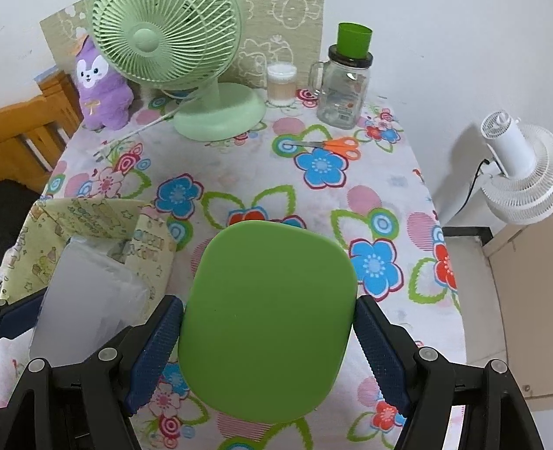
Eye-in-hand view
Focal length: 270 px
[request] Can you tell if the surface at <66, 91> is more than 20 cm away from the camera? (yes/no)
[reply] yes
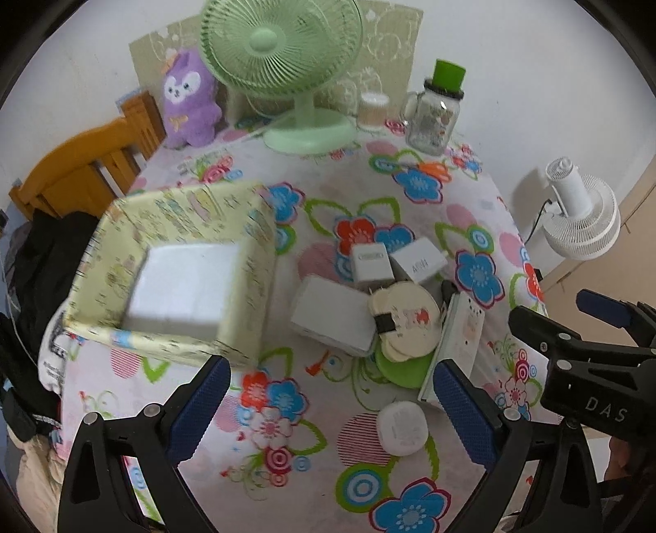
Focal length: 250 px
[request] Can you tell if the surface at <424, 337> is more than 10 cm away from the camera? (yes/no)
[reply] yes
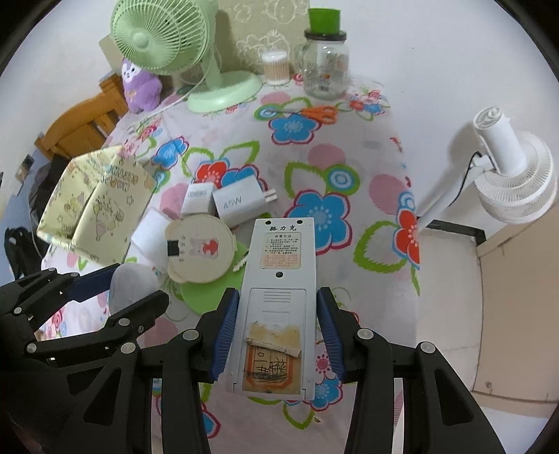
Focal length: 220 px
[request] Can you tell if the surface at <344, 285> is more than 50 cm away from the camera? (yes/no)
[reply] no
